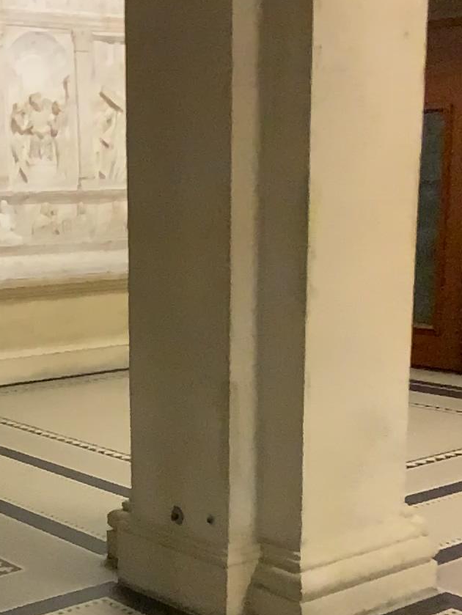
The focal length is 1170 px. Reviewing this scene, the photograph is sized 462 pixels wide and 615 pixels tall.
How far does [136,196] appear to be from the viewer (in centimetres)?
407

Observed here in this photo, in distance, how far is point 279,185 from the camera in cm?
389

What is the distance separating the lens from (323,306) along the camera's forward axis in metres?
3.94

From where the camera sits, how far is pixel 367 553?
4163mm

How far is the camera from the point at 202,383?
4047mm

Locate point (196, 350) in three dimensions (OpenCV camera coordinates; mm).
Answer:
(-119, 148, 4050)

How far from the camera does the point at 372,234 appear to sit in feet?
13.0

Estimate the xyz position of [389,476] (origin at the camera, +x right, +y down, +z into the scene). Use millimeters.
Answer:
(568, 609, 4218)

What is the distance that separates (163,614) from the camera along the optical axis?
4004mm

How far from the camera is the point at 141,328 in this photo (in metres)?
4.17

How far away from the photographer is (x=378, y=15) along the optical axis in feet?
12.8
